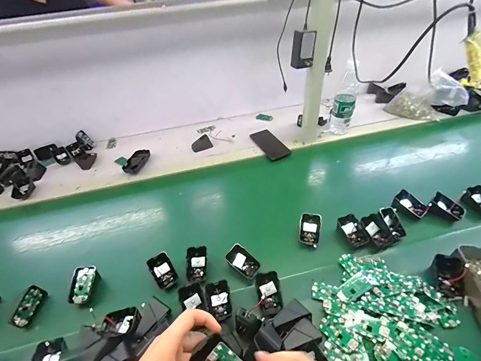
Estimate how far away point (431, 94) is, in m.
0.826
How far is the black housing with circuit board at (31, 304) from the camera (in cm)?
49.6
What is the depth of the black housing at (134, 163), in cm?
82.2
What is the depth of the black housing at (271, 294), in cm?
46.8
